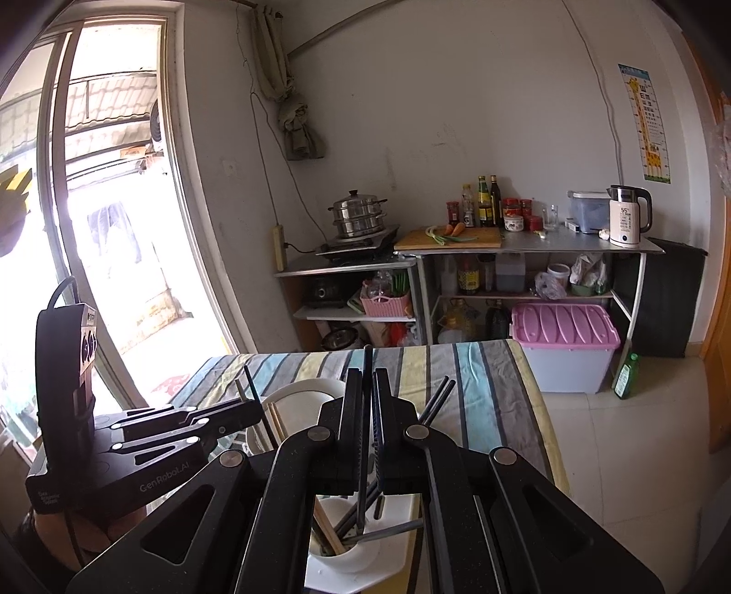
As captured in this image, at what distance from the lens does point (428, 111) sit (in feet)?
3.837

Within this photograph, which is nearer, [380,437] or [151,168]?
[380,437]

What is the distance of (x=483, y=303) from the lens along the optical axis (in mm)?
1429

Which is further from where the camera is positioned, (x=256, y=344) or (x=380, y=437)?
(x=256, y=344)

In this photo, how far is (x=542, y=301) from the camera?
4.014 feet

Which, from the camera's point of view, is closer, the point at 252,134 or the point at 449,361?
the point at 449,361

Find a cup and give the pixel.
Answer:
(347, 548)

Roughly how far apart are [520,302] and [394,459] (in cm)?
147.0

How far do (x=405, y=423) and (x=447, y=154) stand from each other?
1.472 meters

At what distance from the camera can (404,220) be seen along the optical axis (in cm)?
148.0

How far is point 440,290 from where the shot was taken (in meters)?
1.422

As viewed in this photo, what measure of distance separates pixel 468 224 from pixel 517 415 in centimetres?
115.1

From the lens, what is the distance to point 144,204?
6.930 ft

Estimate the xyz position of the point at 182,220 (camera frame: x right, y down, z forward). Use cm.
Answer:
(-82.7, -39.3, 104.7)

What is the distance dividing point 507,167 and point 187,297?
3296mm

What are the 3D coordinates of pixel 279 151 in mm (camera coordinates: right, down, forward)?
(-463, -859, 1335)

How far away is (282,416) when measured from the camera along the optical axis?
0.348 metres

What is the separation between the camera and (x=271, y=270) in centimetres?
136.3
